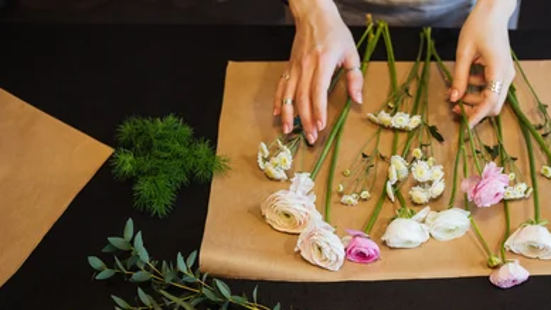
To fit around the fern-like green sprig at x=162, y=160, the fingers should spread 0.17 meters.
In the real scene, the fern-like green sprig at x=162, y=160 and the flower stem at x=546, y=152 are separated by 0.56 meters, point to point.
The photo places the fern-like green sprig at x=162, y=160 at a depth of 1.52 meters.
